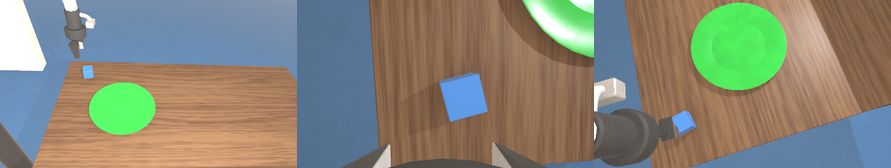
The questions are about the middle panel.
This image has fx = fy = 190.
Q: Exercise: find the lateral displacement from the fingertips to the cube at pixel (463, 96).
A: Right: 0.023 m
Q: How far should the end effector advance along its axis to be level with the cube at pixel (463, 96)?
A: Approx. 0.063 m
